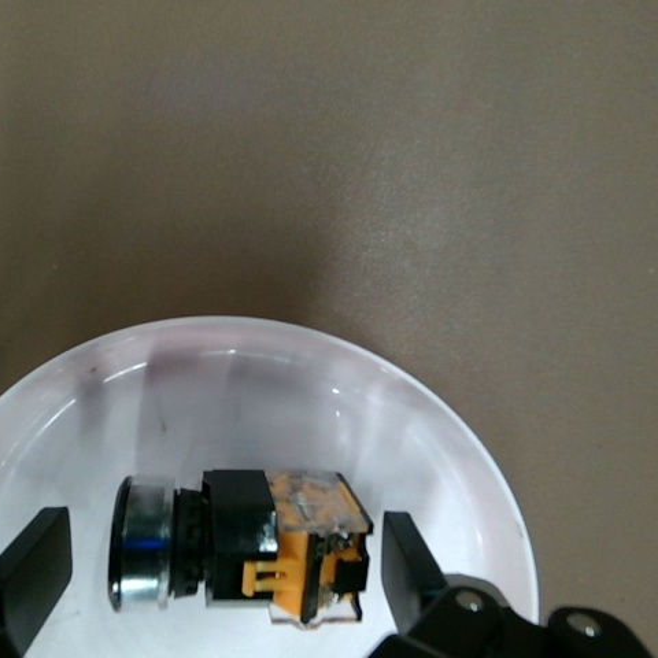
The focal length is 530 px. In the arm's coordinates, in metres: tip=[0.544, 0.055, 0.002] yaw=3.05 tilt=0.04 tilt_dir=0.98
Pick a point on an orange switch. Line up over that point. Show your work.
Orange switch: pixel (284, 550)
Spot straight below the gripper: (231, 524)
Error right in the image ≈ 0.015 m
Error up in the image ≈ 0.009 m (measured in the arm's xy plane; from this camera angle, the point appears below the landing spot)
Image right, in the arm's axes = (cos(yaw), sin(yaw)) = (cos(3.05), sin(3.05)) = (-0.996, 0.091)
Image up, in the arm's axes = (-sin(yaw), cos(yaw)) = (-0.091, -0.996)
Move = error right × image right + error up × image up = 0.015 × (-0.996, 0.091) + 0.009 × (-0.091, -0.996) = (-0.016, -0.008) m
Target = tip + move = (0.544, 0.055) + (-0.016, -0.008) = (0.528, 0.047) m
Length of the move = √((-0.016)² + (-0.008)²) = 0.018 m
Lined up before moving (within 0.02 m)? 0.018 < 0.02, so yes
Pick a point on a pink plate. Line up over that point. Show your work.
Pink plate: pixel (236, 363)
Spot straight below the gripper: (231, 524)
Error right in the image ≈ 0.002 m
Error up in the image ≈ 0.050 m
Image right, in the arm's axes = (cos(yaw), sin(yaw)) = (cos(3.05), sin(3.05)) = (-0.996, 0.091)
Image up, in the arm's axes = (-sin(yaw), cos(yaw)) = (-0.091, -0.996)
Move = error right × image right + error up × image up = 0.002 × (-0.996, 0.091) + 0.050 × (-0.091, -0.996) = (-0.007, -0.050) m
Target = tip + move = (0.544, 0.055) + (-0.007, -0.050) = (0.537, 0.005) m
Length of the move = √((-0.007)² + (-0.050)²) = 0.050 m
Lined up before moving (within 0.02 m)? 0.050 ≥ 0.02, so no
